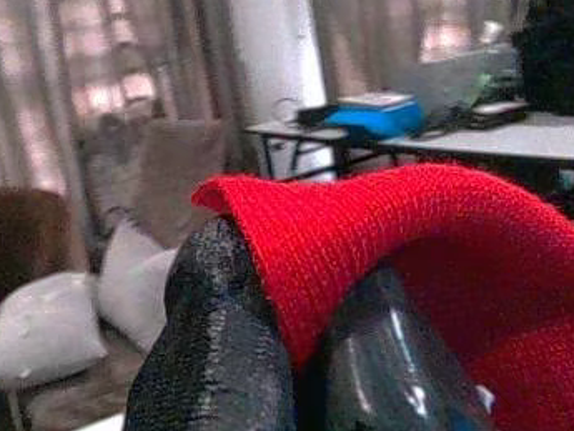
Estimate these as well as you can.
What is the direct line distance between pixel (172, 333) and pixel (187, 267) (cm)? 0.9 centimetres
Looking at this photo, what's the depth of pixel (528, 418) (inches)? 4.0 inches
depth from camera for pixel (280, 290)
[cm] 6.8 centimetres
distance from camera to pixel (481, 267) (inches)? 3.7 inches
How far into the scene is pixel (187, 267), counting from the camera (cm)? 7.5 centimetres
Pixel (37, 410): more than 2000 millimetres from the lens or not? no
